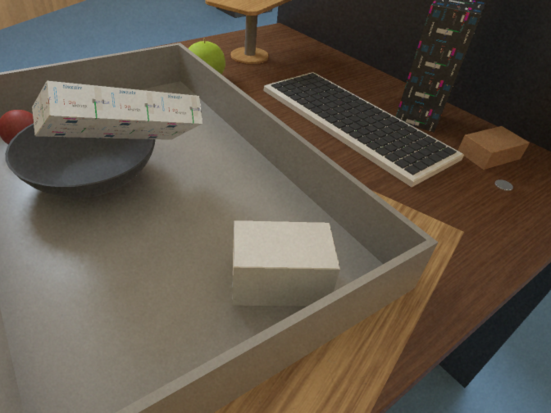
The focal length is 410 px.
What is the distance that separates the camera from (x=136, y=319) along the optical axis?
0.403m

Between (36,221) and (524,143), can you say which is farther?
(524,143)

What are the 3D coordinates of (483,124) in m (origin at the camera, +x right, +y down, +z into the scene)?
(0.383, -0.151, 0.780)

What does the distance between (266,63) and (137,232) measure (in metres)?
0.569

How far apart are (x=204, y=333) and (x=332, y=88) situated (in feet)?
1.873

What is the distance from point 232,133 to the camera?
0.678 meters

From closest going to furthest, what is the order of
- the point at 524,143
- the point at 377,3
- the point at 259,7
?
the point at 524,143 → the point at 259,7 → the point at 377,3

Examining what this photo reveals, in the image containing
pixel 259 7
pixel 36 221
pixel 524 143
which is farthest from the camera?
pixel 259 7

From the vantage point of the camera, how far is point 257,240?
41.5 centimetres

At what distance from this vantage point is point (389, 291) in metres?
0.428

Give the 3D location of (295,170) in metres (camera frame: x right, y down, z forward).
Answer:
(0.028, -0.051, 0.577)

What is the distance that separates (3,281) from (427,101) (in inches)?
26.57

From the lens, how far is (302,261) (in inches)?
15.72

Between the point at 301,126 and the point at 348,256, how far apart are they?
305 millimetres

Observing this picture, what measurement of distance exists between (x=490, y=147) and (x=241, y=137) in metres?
0.391

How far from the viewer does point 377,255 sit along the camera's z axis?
0.494 m

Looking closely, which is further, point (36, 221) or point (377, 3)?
point (377, 3)

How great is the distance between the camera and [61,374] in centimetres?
35.5

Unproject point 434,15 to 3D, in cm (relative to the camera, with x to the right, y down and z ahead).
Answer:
(24.1, -29.2, 63.9)

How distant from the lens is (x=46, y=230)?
48.0 cm

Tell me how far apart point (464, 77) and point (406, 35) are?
15.1cm

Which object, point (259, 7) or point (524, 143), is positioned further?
point (259, 7)

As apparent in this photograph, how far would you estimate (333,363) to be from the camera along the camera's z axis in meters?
0.394
